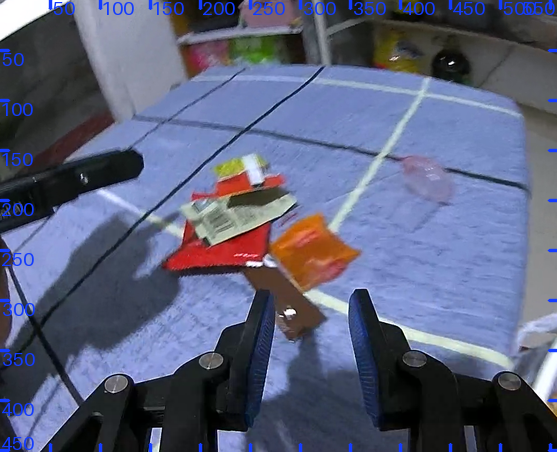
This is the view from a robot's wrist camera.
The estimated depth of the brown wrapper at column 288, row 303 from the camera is 18.9 cm.
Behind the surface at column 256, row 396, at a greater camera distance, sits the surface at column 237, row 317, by 11.7 cm.
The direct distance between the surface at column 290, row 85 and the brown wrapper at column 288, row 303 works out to 35.8 cm.
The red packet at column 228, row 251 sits 21.4 cm from the camera.
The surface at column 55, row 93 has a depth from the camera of 223.2 cm.
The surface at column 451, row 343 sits 14.8 cm from the camera.
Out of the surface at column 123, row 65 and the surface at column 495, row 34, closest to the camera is the surface at column 495, row 34.
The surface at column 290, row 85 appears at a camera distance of 44.1 cm.
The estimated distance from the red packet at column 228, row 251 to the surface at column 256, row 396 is 14.3 cm.
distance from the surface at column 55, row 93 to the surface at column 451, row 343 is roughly 328.1 cm
